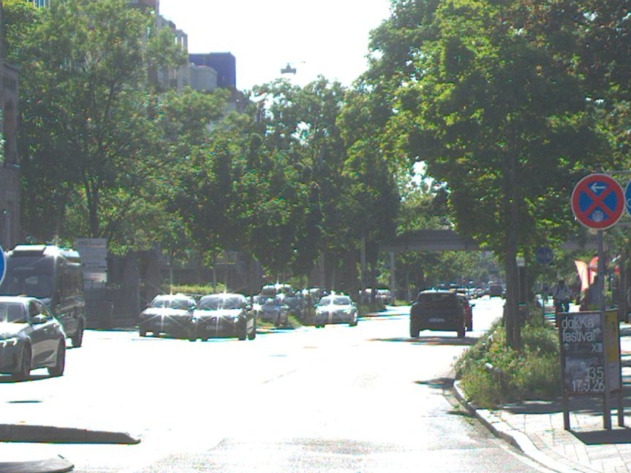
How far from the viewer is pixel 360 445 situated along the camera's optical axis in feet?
83.5

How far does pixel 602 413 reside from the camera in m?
29.4

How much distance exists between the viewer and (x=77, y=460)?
20900mm

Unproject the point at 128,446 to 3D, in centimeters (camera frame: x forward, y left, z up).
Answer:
(2445, 180, -200)

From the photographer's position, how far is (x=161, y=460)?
22097mm

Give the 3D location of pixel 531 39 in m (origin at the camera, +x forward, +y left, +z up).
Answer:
(39.99, -3.38, 3.07)

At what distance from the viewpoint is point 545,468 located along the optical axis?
22.5 meters

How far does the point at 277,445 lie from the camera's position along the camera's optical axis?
2519 cm

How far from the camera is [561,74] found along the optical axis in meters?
39.3

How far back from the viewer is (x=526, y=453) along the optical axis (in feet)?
81.3

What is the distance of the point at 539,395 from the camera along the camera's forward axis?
111 feet
